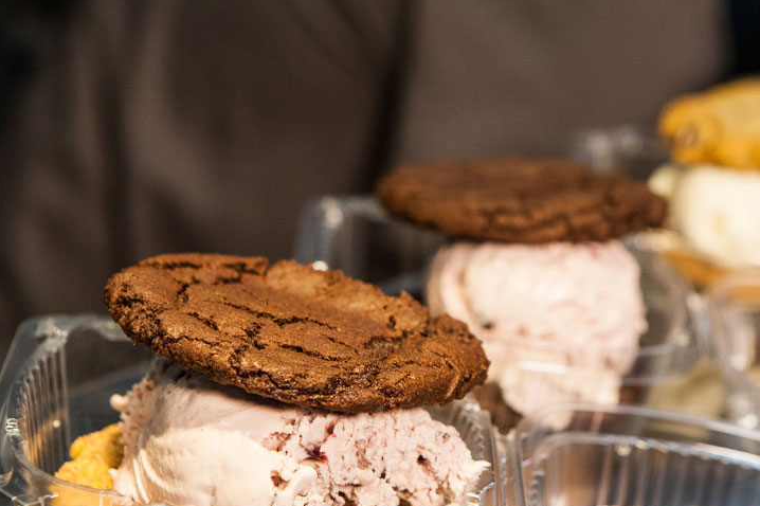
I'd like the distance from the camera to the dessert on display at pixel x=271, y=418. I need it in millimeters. Somewhere near 343mm.
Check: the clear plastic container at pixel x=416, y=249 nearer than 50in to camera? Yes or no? yes
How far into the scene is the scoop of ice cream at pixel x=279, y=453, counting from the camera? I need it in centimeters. The camera is 33.8cm from the scoop of ice cream at pixel x=279, y=453.
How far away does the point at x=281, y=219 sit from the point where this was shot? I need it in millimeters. The point at x=281, y=219 sits about 693mm away.
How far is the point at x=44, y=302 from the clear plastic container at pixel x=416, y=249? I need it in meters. Straight line: 0.201m.
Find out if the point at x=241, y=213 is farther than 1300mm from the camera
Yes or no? no
